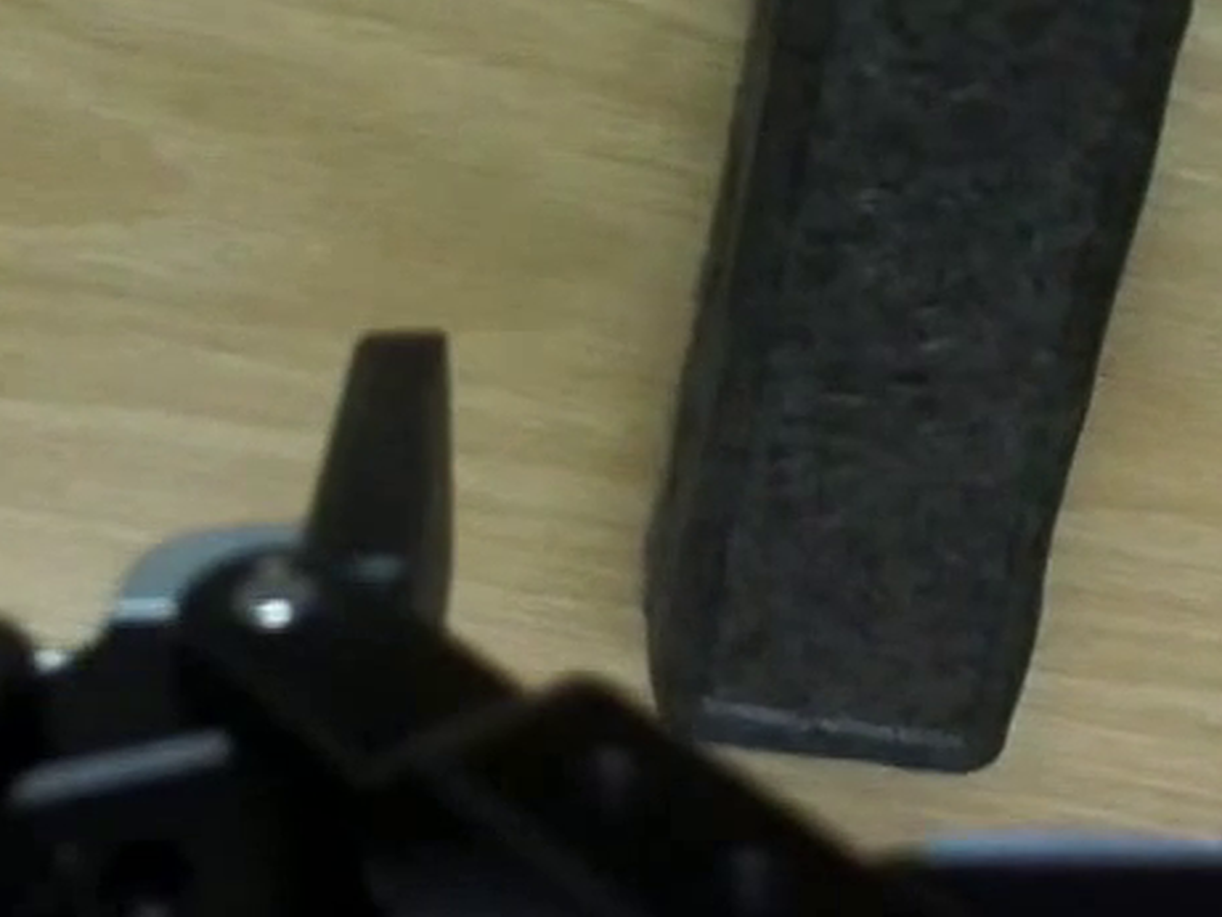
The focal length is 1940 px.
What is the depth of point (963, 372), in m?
0.25
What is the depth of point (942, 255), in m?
0.24
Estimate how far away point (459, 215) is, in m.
0.27
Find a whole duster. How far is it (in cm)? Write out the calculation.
Position in the image: (915, 290)
Edge pixels: (707, 247), (1109, 318)
Apparent size = √((1109 − 707)² + (318 − 247)²) = 408 px
Actual size ≈ 5.2 cm
Depth = focal length × actual size / apparent size = 1940 × 5.2 / 408 = 24.7 cm
